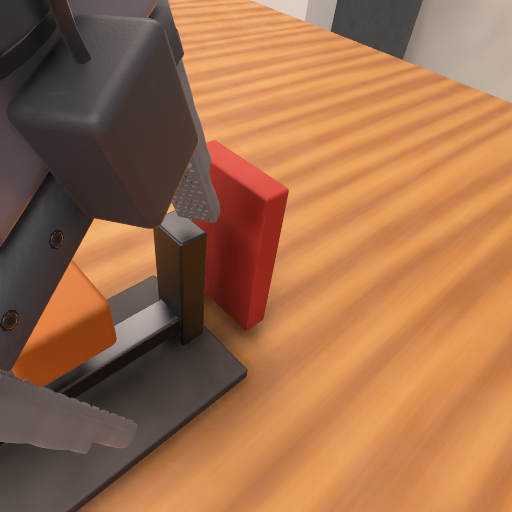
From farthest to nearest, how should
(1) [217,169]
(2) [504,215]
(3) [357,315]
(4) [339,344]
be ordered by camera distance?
(2) [504,215], (3) [357,315], (4) [339,344], (1) [217,169]

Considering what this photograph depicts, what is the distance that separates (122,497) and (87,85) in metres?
0.243

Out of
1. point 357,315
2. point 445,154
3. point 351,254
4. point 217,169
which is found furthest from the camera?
point 445,154

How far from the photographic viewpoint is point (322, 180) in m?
0.509

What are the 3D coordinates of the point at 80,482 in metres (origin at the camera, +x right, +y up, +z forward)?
(-0.100, -0.129, 0.236)

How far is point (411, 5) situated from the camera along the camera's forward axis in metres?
1.945

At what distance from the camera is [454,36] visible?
81.60 inches

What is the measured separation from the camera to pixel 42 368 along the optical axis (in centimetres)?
19.9

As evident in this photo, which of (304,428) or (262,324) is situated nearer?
(304,428)

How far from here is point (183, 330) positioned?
294 mm

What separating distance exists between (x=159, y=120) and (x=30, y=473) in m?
0.237

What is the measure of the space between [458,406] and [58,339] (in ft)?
0.909

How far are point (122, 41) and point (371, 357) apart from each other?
301 millimetres

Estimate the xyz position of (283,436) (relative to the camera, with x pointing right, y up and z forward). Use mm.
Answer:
(18, -120, 277)

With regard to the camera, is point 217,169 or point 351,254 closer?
point 217,169

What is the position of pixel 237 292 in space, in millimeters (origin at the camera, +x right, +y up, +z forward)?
(-14, -27, 305)

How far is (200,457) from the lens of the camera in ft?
0.860

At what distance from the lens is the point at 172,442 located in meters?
0.267

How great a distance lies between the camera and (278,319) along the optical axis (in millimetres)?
347

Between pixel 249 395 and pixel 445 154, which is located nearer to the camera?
pixel 249 395

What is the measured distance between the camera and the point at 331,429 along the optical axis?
11.20 inches

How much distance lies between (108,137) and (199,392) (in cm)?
23.7

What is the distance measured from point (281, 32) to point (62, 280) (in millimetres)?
892
